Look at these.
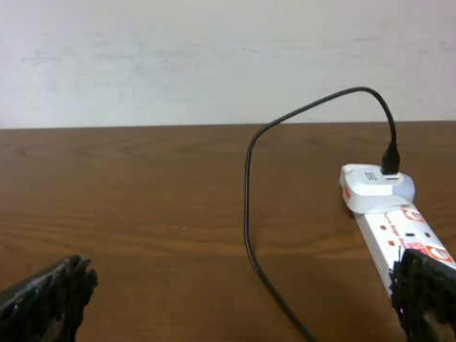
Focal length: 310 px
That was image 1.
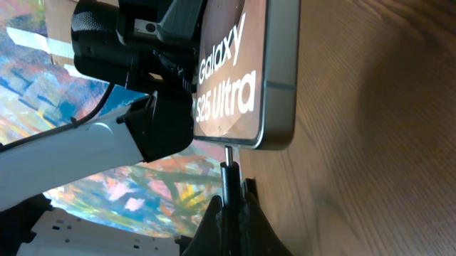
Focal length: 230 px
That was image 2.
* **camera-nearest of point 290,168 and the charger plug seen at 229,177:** the charger plug seen at 229,177
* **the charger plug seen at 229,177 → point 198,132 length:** 3.2cm
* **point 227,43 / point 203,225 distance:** 5.9cm
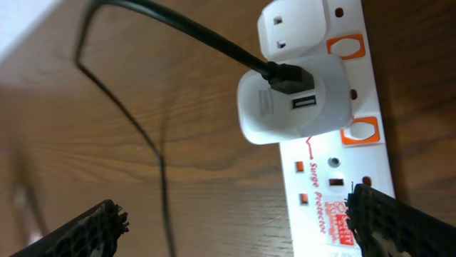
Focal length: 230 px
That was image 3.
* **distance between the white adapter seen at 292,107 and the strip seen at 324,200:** 6.7cm
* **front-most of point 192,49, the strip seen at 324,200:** the strip seen at 324,200
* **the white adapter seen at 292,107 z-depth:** 13.2cm
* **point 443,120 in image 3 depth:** 13.8cm
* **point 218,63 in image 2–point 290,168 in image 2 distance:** 35.9cm
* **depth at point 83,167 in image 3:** 38.6cm
